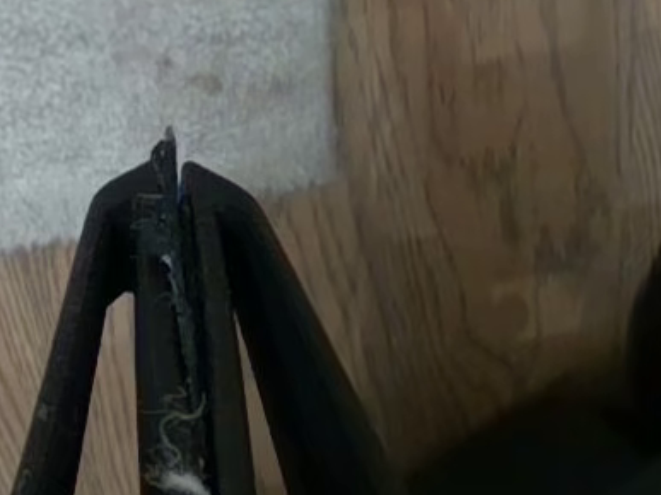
Q1. When you look at this photo, can you tell me which of the two, the spot at (103, 87) or the spot at (318, 234), is positioned farther away from the camera that took it? Answer in JSON.
A1. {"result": "spot at (318, 234)"}

Q2. What depth does the camera see the spot at (415, 84) at in cm? Answer in JSON.
A2. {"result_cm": 54.4}

Q3. What's the depth of the spot at (298, 94) in this frame in cm? Answer in JSON.
A3. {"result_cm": 51.6}

Q4. Has the spot at (422, 308) got more than 100 centimetres of space between it and the camera? Answer in JSON.
A4. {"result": false}

Q5. Range to the spot at (332, 36) in cm? Answer in JSON.
A5. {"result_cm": 51.7}

Q6. Looking at this photo, what's the depth of the spot at (521, 101) in cm? Answer in JSON.
A6. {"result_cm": 56.5}

